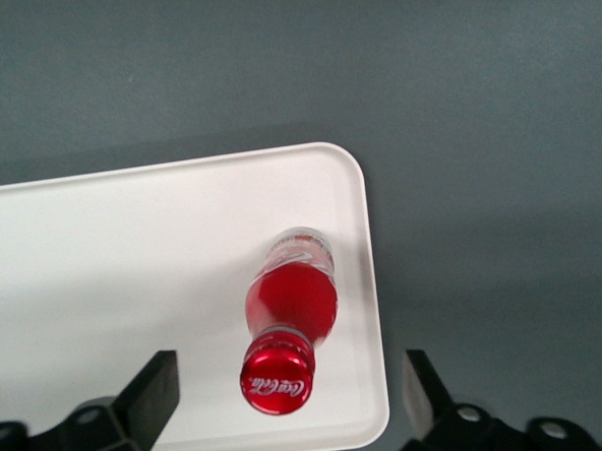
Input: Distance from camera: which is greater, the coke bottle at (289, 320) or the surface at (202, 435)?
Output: the surface at (202, 435)
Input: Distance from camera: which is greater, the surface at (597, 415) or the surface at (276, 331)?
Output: the surface at (597, 415)
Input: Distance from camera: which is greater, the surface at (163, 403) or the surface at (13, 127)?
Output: the surface at (13, 127)
